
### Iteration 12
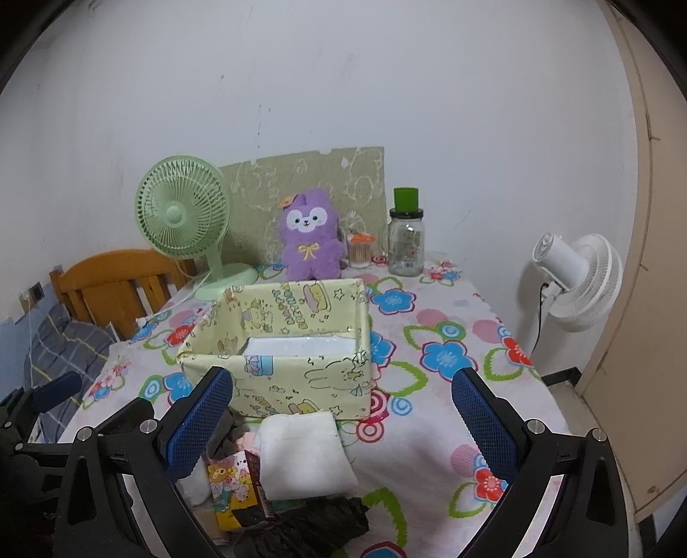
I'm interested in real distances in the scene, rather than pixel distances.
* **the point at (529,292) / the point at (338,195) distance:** 692 millimetres
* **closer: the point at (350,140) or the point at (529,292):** The point at (350,140)

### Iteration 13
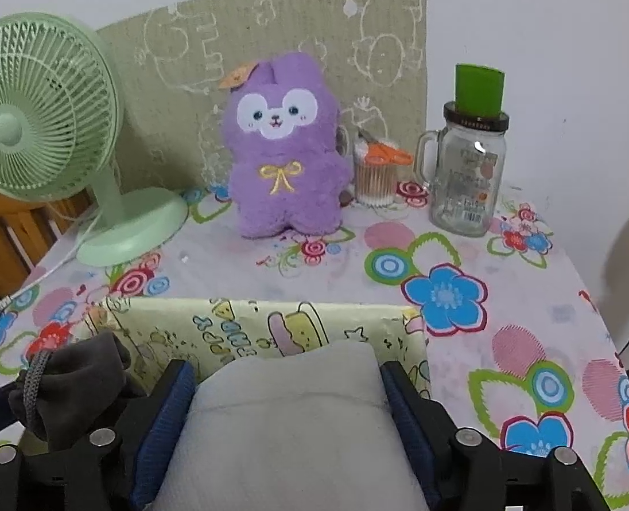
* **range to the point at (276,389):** 94 millimetres
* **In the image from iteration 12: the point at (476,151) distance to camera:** 546 millimetres

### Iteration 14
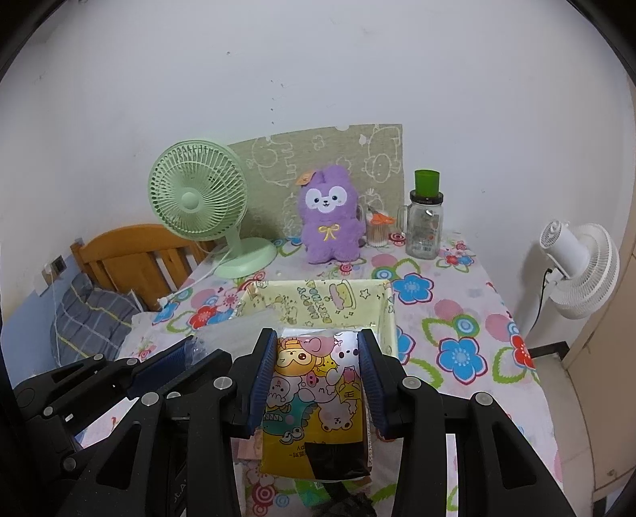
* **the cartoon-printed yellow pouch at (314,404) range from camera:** 99 millimetres
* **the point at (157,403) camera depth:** 58 millimetres
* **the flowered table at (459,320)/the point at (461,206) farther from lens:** The point at (461,206)
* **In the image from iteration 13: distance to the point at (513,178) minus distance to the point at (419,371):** 332 millimetres
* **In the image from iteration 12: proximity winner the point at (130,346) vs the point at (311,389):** The point at (311,389)
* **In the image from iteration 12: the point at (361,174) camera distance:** 595 millimetres
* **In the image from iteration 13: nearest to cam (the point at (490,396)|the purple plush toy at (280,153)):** The point at (490,396)
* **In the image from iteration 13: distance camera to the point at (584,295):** 298 millimetres
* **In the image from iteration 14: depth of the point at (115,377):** 85 millimetres
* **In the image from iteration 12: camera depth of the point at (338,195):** 621 millimetres
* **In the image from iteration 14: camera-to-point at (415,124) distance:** 490 millimetres
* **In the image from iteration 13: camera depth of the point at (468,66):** 295 millimetres
